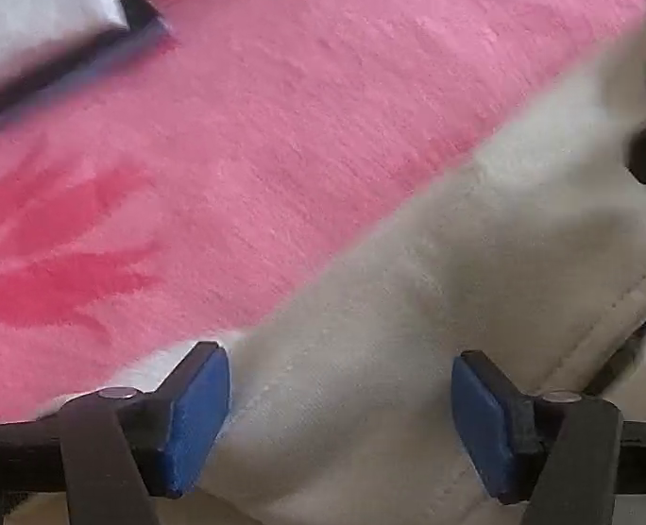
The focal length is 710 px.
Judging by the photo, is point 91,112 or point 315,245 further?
point 91,112

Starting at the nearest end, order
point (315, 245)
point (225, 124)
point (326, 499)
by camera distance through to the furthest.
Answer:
point (326, 499) < point (315, 245) < point (225, 124)

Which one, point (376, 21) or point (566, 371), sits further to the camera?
point (376, 21)

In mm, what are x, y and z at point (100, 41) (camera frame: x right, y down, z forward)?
(-116, -113, 342)

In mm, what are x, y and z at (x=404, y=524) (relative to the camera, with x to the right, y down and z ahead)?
(16, 53, 135)

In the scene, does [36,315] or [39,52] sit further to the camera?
[39,52]

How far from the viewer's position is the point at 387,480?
13.9cm

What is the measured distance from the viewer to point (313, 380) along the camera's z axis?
14.6 cm

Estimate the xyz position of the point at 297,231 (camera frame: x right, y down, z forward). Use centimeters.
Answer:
(-0.8, -1.0, 23.3)

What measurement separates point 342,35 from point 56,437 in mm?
258

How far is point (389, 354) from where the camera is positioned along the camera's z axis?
14.9 centimetres

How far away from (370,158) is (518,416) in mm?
160

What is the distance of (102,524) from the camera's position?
0.232 feet

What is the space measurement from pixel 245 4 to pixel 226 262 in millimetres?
188

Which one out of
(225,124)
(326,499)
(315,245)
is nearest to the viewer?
(326,499)

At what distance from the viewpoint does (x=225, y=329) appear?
0.211 m

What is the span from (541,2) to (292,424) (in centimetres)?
22.9

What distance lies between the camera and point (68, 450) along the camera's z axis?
8.6cm

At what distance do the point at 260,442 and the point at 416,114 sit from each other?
156 mm

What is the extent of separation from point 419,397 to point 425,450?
12 mm

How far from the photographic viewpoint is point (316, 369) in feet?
0.483

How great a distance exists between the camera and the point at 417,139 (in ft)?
0.813

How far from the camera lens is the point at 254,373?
5.82 inches
